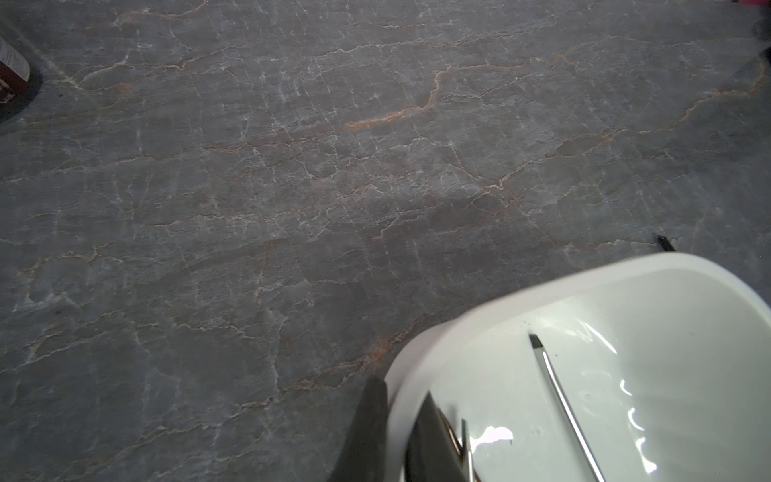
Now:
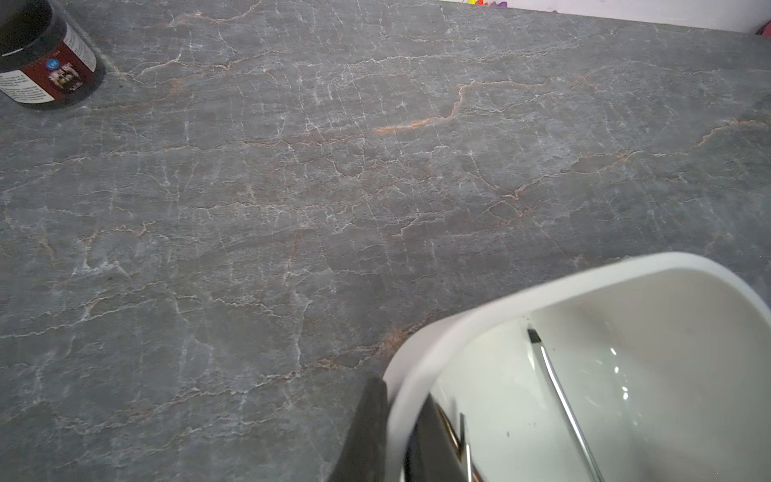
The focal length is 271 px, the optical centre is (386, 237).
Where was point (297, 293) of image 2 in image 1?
[271, 310]
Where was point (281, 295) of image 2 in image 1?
[253, 314]
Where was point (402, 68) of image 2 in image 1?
[373, 57]
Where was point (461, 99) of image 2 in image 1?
[438, 86]
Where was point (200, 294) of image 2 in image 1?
[163, 321]
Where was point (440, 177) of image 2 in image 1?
[420, 172]
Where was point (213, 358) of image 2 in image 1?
[180, 390]
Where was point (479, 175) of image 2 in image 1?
[460, 166]
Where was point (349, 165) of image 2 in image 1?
[322, 166]
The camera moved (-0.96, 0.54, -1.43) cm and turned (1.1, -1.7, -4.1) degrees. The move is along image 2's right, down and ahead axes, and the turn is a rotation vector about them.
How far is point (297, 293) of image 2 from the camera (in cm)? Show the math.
In image 1: (271, 310)
Lens distortion: small
With the camera's turn undone = (271, 310) rotated by (-1.1, 1.7, 4.1) degrees = (275, 307)
Parallax in x = 275 - 297 = -22 px
Pixels from centre = 275 - 386 = -111 px
Depth = (focal length × move right - pixels from centre × move ahead) / parallax = (271 × (-0.96) - (-111) × (-1.43)) / (-22) = (-260.16 - 158.73) / (-22) = -418.89 / (-22) = 19.0 cm
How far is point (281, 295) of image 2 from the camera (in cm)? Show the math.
In image 1: (253, 314)
Lens distortion: small
With the camera's turn undone = (253, 314) rotated by (-1.1, 1.7, 4.1) degrees = (257, 309)
Parallax in x = 257 - 281 = -24 px
Pixels from centre = 257 - 386 = -129 px
Depth = (focal length × move right - pixels from centre × move ahead) / parallax = (271 × (-0.96) - (-129) × (-1.43)) / (-24) = (-260.16 - 184.47) / (-24) = -444.63 / (-24) = 18.5 cm
